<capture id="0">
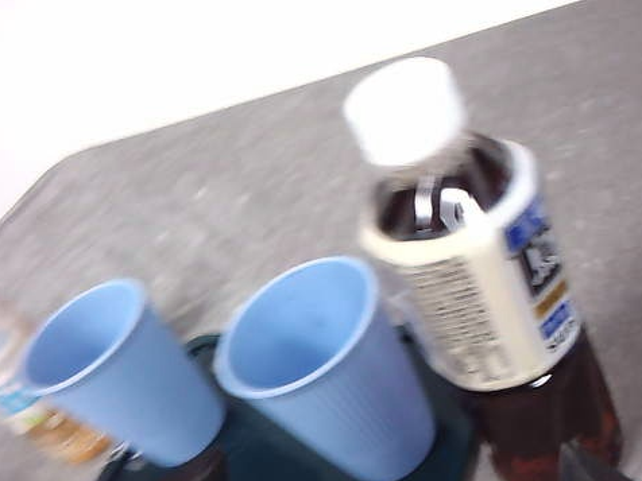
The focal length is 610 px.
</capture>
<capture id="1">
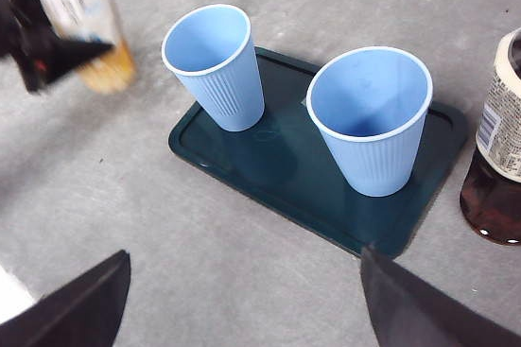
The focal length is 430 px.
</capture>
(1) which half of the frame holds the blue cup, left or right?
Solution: Right.
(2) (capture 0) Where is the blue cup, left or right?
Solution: Left.
